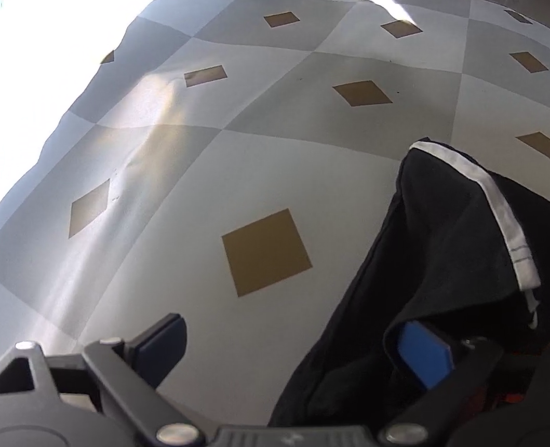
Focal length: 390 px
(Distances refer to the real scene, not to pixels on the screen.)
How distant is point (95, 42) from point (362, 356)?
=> 19.5 in.
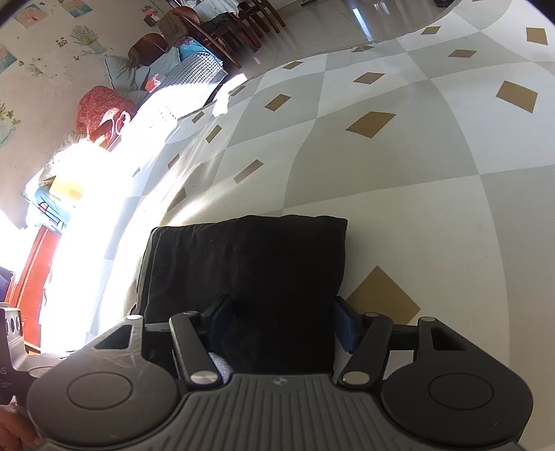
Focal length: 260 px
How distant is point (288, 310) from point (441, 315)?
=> 3.6 in.
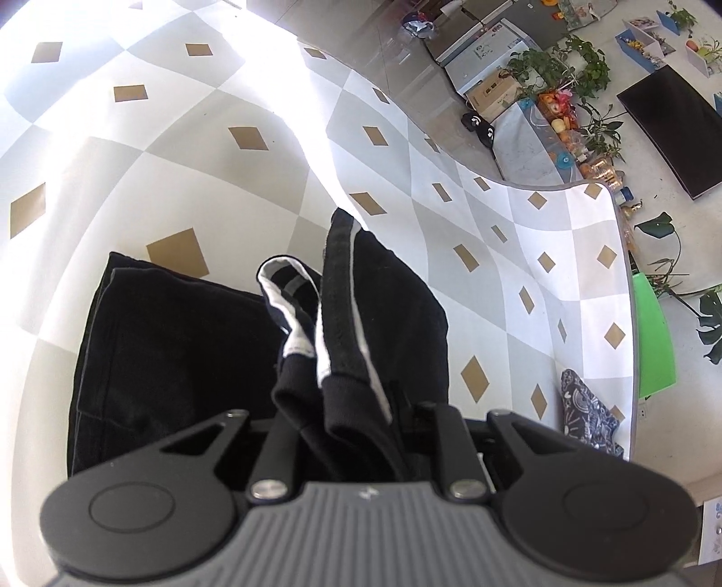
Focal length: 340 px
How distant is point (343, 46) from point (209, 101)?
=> 62.2 in.
